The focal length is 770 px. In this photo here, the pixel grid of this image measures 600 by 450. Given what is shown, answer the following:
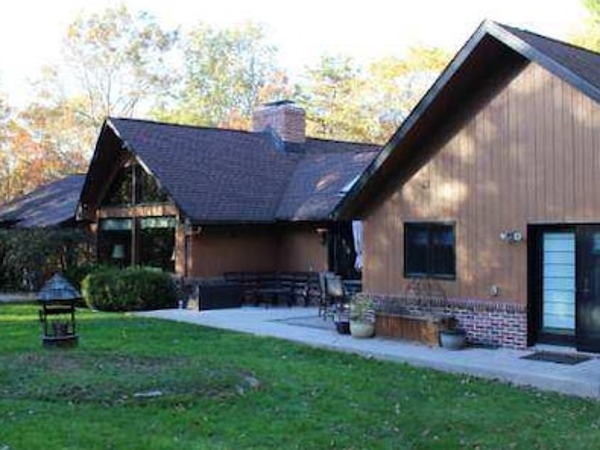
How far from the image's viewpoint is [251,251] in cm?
2061

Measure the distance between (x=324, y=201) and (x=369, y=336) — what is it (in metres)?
6.74

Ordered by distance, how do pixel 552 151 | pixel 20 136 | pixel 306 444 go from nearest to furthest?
pixel 306 444 → pixel 552 151 → pixel 20 136

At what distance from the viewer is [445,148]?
1320cm

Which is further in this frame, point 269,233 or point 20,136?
point 20,136

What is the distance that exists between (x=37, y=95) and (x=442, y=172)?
1236 inches

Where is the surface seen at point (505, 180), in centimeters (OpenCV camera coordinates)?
(324, -71, 1235)

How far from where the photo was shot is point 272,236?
21091 mm

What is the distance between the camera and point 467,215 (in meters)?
12.9

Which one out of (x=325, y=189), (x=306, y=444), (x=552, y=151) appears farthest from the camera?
(x=325, y=189)

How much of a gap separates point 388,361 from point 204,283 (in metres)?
8.36

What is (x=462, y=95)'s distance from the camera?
12881mm

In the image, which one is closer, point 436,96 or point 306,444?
point 306,444

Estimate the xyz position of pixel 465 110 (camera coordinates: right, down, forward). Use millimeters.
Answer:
(2750, -1910, 12919)

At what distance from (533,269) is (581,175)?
1.66 m

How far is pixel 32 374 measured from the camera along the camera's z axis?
952 cm

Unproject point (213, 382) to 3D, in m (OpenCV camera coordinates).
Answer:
(-1.03, 1.87, 9.22)

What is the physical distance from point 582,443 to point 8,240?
19.5 m

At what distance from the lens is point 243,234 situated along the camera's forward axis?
67.1 feet

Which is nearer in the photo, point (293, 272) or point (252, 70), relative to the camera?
point (293, 272)

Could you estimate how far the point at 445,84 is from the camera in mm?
12452

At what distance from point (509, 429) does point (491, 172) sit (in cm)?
566

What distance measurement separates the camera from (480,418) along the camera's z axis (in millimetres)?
8166
